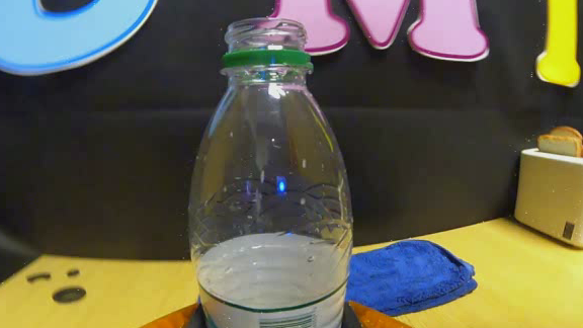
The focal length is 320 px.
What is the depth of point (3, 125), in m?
0.335
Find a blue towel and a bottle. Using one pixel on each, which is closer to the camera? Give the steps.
Blue towel: pixel (411, 276), depth ≈ 33.4 cm
Bottle: pixel (271, 193), depth ≈ 9.5 cm
Comparison: 9.5 < 33.4
Closer: bottle
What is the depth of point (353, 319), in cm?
11.7
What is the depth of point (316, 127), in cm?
10.2
